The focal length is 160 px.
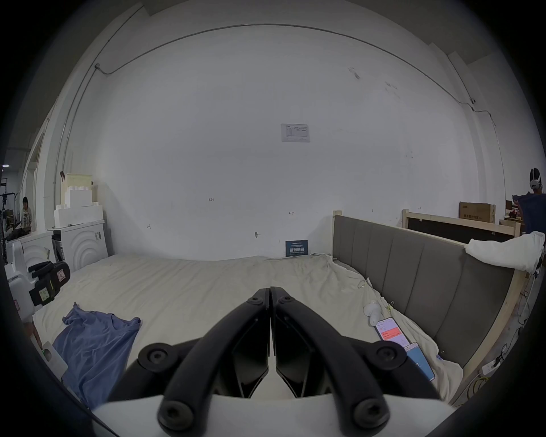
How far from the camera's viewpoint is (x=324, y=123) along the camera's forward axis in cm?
115.2

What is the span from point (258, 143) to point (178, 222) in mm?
890

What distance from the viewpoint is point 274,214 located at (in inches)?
47.59

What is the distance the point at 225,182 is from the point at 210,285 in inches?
29.36

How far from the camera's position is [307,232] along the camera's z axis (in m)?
1.235

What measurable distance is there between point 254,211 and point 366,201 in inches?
37.13

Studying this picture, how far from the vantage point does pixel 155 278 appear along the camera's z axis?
2.491 feet

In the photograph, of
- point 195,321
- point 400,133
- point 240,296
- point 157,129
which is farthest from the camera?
point 400,133

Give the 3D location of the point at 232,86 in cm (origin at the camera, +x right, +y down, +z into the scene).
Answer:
(-35.8, -115.8, 106.9)

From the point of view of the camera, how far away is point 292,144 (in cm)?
116.2

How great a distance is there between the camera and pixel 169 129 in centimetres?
107.9

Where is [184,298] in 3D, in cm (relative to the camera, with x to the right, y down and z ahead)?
(-40.8, 36.1, 61.1)

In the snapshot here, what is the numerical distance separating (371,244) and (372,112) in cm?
135.2

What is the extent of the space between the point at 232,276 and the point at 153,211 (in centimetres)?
92.8

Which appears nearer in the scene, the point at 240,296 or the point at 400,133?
the point at 240,296

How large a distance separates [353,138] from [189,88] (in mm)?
1555

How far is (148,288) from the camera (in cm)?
62.8

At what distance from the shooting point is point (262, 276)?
86.9cm

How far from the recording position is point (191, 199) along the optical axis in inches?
45.66

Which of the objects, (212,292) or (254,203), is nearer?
(212,292)

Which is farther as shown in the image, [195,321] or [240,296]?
[240,296]

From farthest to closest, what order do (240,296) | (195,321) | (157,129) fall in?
(157,129)
(240,296)
(195,321)

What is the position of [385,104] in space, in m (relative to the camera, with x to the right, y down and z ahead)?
(1.171, -1.194, 1.134)
